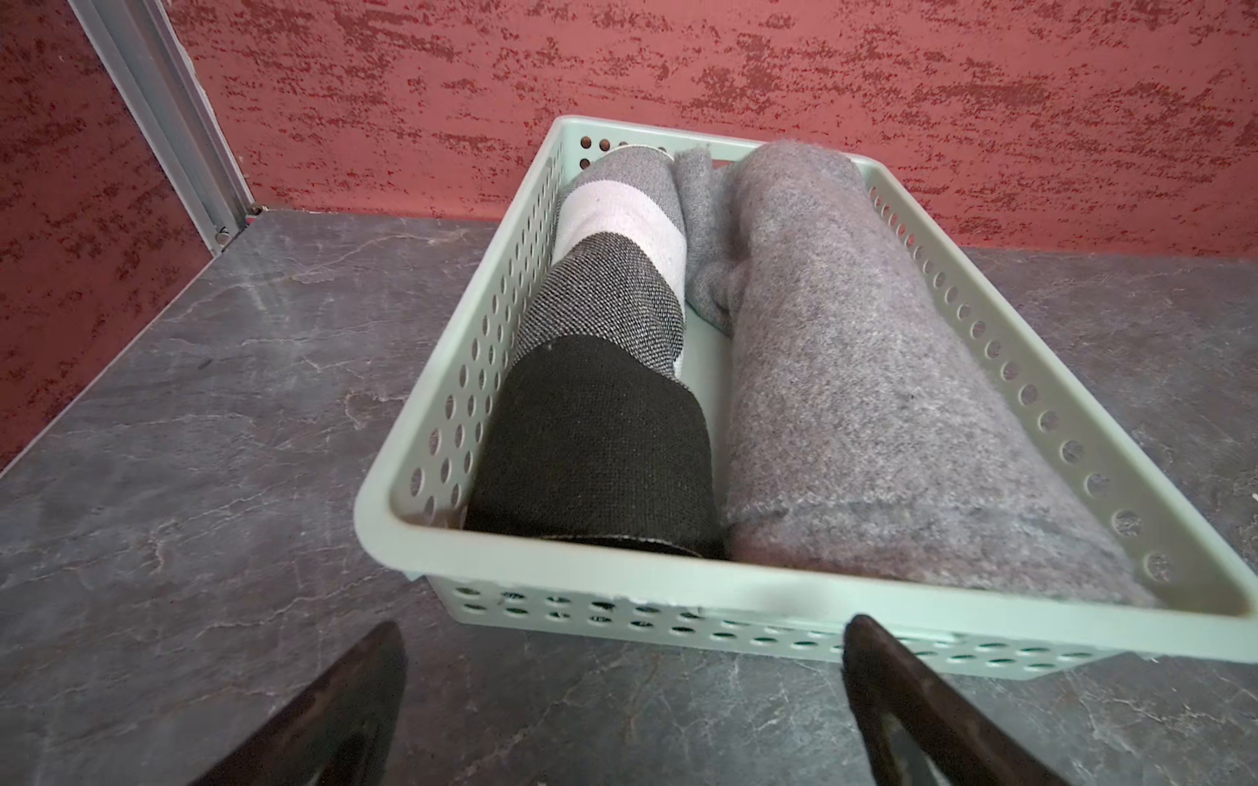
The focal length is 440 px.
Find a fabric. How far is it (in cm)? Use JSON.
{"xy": [596, 456], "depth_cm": 15.1}
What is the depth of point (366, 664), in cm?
8.1
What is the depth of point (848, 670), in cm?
9.3
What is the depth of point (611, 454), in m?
0.152
